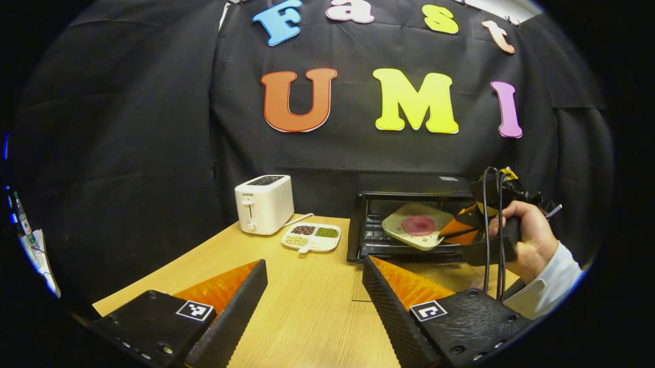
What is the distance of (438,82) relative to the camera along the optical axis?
636mm

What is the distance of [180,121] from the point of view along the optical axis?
56.9 centimetres

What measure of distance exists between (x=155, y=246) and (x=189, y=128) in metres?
0.52

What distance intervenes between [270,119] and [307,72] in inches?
10.42

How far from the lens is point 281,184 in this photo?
23.74 inches

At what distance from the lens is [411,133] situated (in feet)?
2.29

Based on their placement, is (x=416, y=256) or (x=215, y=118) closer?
(x=416, y=256)

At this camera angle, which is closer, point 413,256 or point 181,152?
point 413,256

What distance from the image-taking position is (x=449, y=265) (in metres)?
0.40

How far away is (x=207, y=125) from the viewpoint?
0.69 metres

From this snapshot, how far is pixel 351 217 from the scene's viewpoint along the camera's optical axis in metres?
0.41

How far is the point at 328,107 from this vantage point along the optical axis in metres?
0.72

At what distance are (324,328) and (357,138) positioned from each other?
671 millimetres

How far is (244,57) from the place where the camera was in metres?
0.66

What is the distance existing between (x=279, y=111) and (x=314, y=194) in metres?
0.39

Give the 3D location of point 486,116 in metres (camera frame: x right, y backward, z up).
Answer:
(0.653, -0.598, 0.299)

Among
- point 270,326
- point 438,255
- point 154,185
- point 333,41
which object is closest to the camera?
point 270,326

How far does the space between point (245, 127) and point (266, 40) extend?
474 mm

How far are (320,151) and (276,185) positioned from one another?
257 mm

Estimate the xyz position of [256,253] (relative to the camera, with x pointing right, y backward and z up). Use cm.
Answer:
(-17.9, -47.1, -20.4)

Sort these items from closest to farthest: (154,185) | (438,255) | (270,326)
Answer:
(270,326), (438,255), (154,185)

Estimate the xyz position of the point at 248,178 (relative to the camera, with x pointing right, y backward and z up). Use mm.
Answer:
(-330, -810, 22)
